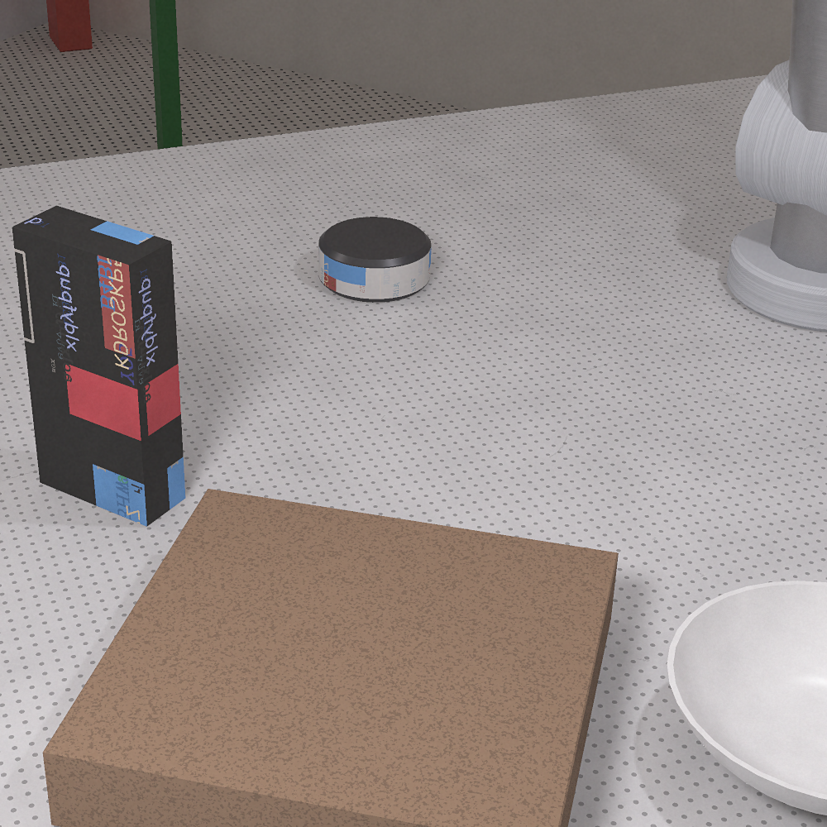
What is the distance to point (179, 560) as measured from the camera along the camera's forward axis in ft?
2.750

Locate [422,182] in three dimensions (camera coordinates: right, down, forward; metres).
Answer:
(0.008, -0.200, 1.396)

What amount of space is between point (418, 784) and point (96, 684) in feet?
0.534

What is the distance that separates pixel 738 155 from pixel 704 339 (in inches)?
5.45

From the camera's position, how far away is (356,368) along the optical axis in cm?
111.1

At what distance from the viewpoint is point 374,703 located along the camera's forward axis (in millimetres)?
747

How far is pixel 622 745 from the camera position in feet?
2.605

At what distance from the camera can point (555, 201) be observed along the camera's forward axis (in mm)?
1369

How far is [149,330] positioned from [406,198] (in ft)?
1.693

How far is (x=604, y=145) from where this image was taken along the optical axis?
1.484 m

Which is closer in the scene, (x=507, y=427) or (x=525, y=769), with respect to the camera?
(x=525, y=769)

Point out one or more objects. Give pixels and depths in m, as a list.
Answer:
- can [374, 259]: 1.181 m

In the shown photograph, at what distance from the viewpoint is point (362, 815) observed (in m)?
0.688

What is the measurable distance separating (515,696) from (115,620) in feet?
0.781

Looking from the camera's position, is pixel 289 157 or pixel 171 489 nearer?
pixel 171 489

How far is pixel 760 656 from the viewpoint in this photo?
2.737 ft

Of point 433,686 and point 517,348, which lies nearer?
point 433,686

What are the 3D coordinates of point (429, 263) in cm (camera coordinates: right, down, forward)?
(1.2, -11.3, 121.4)
